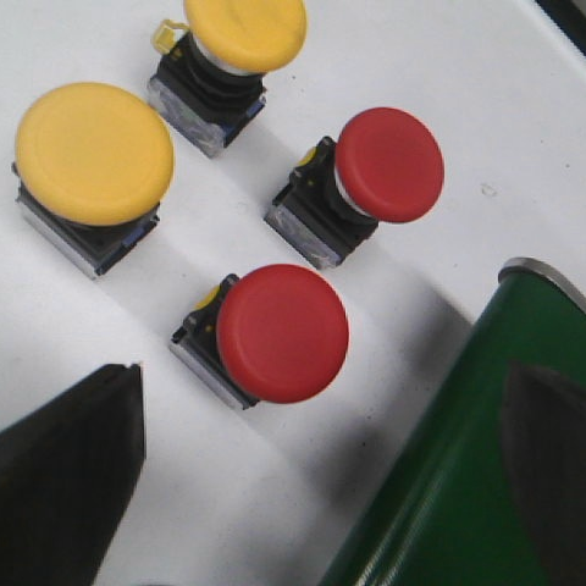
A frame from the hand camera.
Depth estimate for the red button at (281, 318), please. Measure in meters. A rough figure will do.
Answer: 0.16 meters
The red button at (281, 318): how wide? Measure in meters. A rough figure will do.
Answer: 0.04 meters
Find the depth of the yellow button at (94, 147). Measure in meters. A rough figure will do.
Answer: 0.15 meters
